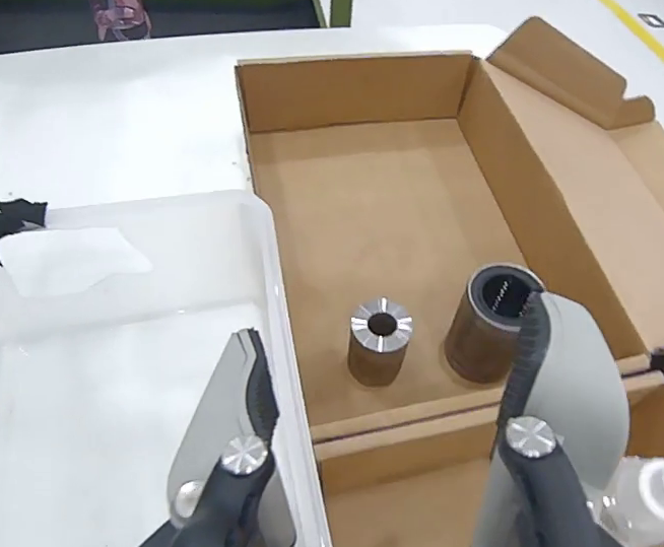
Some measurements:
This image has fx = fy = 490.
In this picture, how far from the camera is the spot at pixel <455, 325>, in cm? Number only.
32
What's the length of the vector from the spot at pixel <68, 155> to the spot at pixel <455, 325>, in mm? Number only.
365
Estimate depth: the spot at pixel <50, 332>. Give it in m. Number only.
0.35
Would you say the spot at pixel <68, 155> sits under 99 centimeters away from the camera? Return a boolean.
true
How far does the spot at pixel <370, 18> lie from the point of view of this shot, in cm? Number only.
188
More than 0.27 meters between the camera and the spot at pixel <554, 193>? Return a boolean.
true
